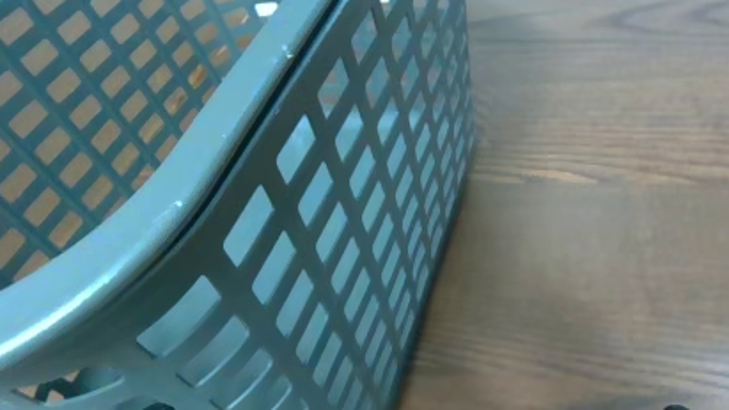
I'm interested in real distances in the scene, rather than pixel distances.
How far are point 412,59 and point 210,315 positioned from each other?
0.575ft

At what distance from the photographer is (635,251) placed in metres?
0.411

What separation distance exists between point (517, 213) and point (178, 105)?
303 mm

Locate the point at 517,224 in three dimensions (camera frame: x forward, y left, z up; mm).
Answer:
(462, -125, -16)

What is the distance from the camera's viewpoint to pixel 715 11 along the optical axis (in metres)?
0.575

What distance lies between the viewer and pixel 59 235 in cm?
42.1

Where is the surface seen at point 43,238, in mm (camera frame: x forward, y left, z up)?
(409, 218, -24)

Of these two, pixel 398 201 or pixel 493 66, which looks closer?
pixel 398 201

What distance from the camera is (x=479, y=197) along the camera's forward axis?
0.494 metres

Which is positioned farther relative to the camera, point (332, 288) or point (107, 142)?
point (107, 142)

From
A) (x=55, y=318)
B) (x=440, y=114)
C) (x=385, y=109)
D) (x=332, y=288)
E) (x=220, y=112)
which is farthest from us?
(x=440, y=114)

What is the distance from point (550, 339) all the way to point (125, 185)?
345 mm

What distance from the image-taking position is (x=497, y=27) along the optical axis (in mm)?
673

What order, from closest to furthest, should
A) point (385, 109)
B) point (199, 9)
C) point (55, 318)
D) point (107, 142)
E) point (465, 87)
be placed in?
point (55, 318) < point (385, 109) < point (465, 87) < point (107, 142) < point (199, 9)

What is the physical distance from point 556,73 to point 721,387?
0.352 meters

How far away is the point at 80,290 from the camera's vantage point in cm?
12.3

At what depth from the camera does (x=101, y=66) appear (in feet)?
1.466

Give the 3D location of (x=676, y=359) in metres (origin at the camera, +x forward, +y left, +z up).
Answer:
(0.348, -0.200, -0.099)

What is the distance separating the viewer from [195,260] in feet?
0.538

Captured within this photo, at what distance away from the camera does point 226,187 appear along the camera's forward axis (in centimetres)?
15.5

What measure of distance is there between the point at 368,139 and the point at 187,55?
1.034ft

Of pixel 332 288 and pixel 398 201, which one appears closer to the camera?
pixel 332 288

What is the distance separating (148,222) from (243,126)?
3.6 centimetres
